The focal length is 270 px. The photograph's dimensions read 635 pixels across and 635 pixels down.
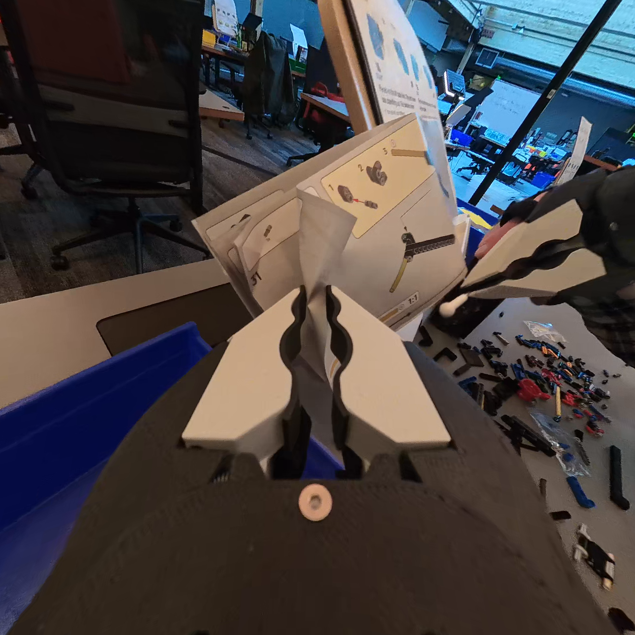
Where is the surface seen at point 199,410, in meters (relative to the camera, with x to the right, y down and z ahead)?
(-0.031, 0.025, 0.070)

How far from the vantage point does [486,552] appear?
4.3 cm

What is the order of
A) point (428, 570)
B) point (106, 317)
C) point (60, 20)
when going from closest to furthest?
point (428, 570) < point (106, 317) < point (60, 20)

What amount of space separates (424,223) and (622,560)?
0.42 meters

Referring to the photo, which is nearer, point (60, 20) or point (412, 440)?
point (412, 440)

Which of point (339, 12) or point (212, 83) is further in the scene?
point (212, 83)

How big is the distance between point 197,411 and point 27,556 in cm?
22.9

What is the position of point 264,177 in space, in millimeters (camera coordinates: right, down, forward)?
(-533, -1410, 2676)

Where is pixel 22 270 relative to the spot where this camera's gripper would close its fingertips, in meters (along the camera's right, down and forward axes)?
(-1.268, -0.189, 0.995)

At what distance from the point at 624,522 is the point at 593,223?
0.37 m

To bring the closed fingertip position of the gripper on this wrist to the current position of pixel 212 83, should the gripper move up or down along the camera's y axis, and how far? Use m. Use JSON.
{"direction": "up", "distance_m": 3.934}

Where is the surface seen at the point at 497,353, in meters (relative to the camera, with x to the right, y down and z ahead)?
(0.323, 0.064, 0.479)

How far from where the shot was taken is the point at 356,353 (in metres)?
0.09

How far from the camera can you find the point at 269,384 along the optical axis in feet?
0.26

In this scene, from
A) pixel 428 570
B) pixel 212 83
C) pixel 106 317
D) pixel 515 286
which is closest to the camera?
pixel 428 570

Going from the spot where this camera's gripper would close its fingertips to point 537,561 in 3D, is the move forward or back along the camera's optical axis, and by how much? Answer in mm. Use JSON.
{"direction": "back", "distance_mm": 106}

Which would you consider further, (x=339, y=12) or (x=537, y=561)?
(x=339, y=12)

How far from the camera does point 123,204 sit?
163.8cm

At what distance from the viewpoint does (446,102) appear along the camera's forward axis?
273.6 centimetres

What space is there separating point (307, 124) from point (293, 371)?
315.0cm

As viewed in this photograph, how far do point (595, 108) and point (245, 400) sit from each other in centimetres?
787.2

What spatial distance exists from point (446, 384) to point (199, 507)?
68 millimetres

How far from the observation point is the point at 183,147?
1.04 m

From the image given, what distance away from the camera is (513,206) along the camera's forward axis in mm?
228

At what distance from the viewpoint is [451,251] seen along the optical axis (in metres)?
0.21

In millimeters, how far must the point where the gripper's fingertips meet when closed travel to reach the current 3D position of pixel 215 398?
91

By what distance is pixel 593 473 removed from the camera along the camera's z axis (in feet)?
1.17
